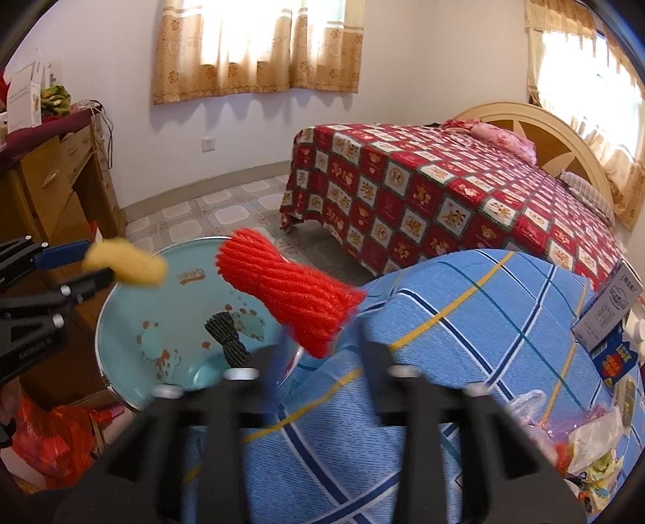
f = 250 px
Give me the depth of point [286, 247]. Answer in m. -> about 1.219 m
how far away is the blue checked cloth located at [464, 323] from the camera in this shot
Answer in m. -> about 0.199 m
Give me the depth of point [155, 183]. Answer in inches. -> about 51.0 in
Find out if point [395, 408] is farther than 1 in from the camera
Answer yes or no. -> yes
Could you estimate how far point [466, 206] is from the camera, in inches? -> about 20.2 in
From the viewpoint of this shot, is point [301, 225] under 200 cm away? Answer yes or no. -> yes
